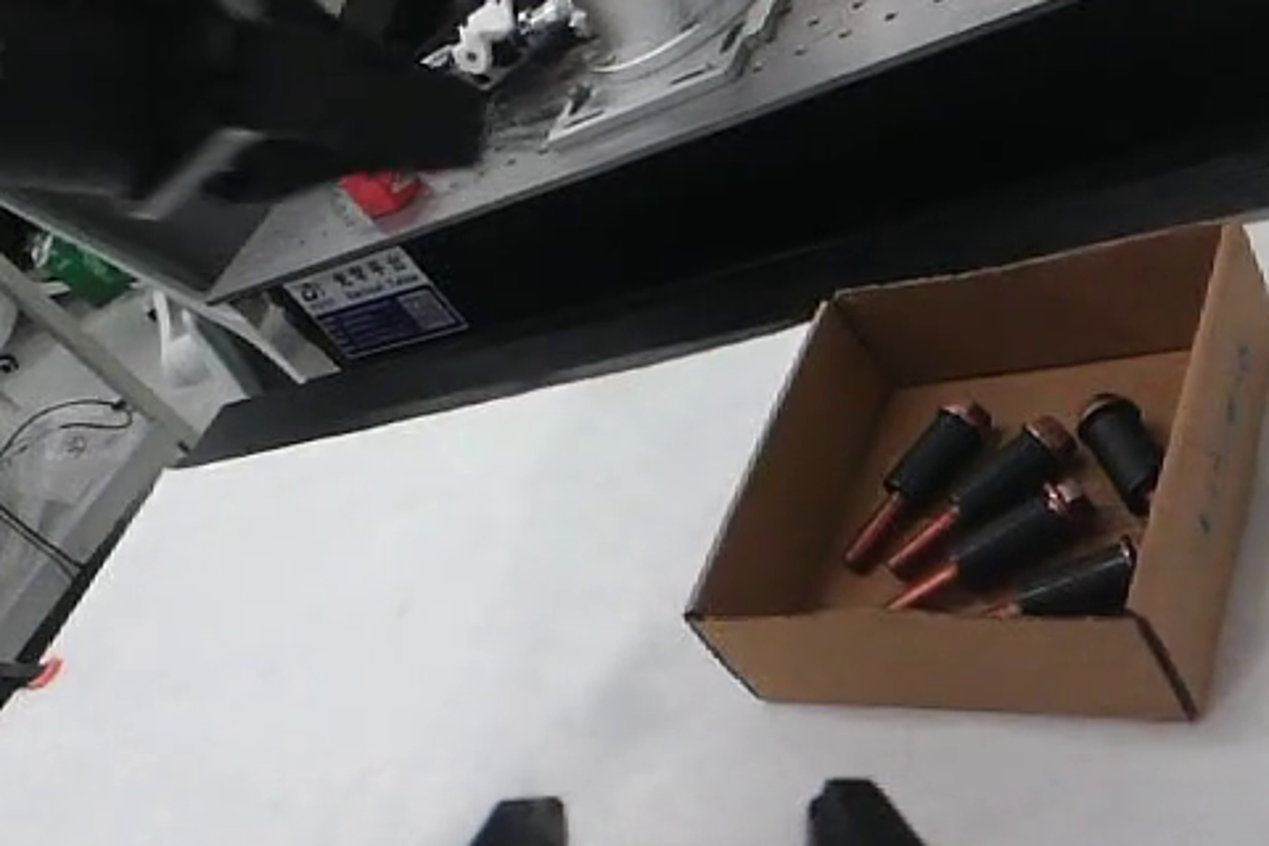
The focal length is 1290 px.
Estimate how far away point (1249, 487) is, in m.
0.388
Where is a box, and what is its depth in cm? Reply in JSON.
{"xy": [1153, 667], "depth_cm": 33.3}
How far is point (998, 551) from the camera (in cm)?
41.5
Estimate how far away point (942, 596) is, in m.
0.432
